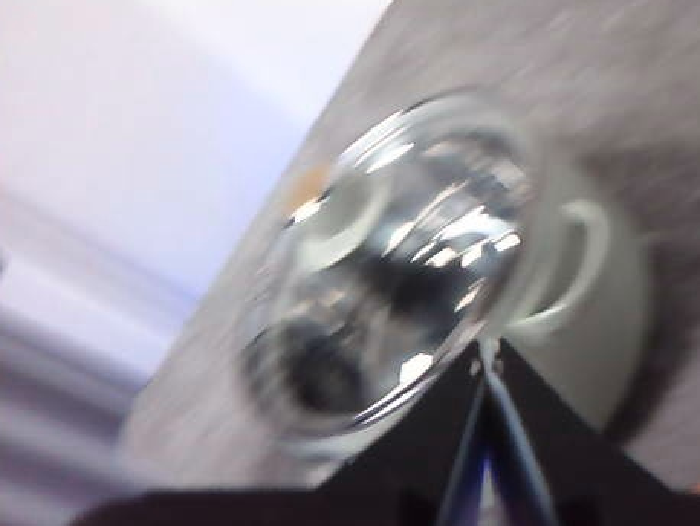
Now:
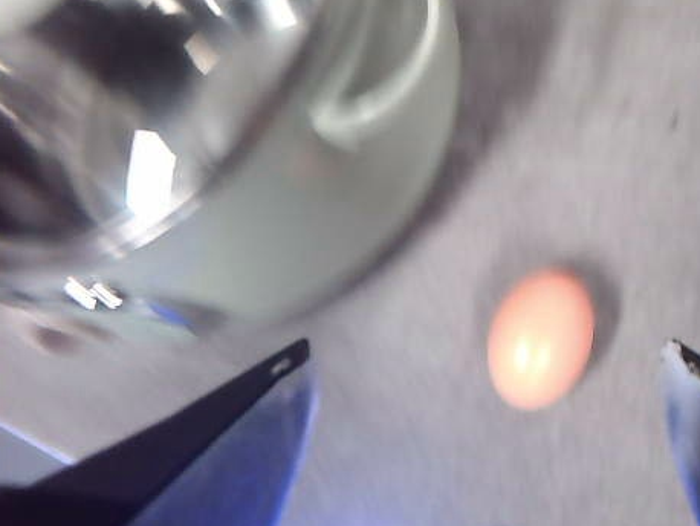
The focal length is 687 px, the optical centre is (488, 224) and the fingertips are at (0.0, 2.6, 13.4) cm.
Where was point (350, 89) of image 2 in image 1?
[542, 301]
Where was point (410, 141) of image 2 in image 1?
[598, 345]
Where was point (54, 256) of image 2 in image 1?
[345, 419]
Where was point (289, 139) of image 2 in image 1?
[496, 333]
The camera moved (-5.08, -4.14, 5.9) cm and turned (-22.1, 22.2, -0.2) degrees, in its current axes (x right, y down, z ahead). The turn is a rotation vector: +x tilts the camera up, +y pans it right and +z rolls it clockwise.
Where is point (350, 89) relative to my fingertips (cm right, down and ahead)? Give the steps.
Match in image 1: (542, 301)
Lens distortion: small
Corrected for the turn = (542, 301) rotated by (22.1, -22.2, 0.2) degrees = (262, 24)
Shift in x = 262 - 350 = -88 px
Pixels from centre = 262 - 488 = -226 px
Depth = (focal length * move right - pixels from centre * move ahead) / shift = (687 * (-5.08) - (-226) * 5.9) / (-88) = (-3489.96 - (-1333.4)) / (-88) = -2156.56 / (-88) = 24.5 cm
Right of the camera = (x - centre x) * depth / focal length = (350 - 488) * 24.5 / 687 = -4.9 cm
Down from the camera = (y - centre y) * depth / focal length = (89 - 224) * 24.5 / 687 = -4.8 cm
Offset = (right, down, depth) - fingertips = (-4.9, -4.8, 24.5) - (0.0, 2.6, 13.4) = (-4.9, -7.4, 11.1) cm
Is that point where the fingertips would close? no
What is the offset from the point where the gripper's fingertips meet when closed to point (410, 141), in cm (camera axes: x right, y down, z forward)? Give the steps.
Match in image 1: (598, 345)
Lens distortion: small
Corrected for the turn = (598, 345) rotated by (22.1, -22.2, 0.2) degrees = (324, 73)
Shift in x = 324 - 410 = -86 px
Pixels from centre = 324 - 488 = -164 px
Depth = (focal length * move right - pixels from centre * move ahead) / shift = (687 * (-5.08) - (-164) * 5.9) / (-86) = (-3489.96 - (-967.6)) / (-86) = -2522.36 / (-86) = 29.3 cm
Right of the camera = (x - centre x) * depth / focal length = (410 - 488) * 29.3 / 687 = -3.3 cm
Down from the camera = (y - centre y) * depth / focal length = (141 - 224) * 29.3 / 687 = -3.5 cm
Offset = (right, down, depth) - fingertips = (-3.3, -3.5, 29.3) - (0.0, 2.6, 13.4) = (-3.3, -6.1, 15.9) cm
Is that point where the fingertips would close? no
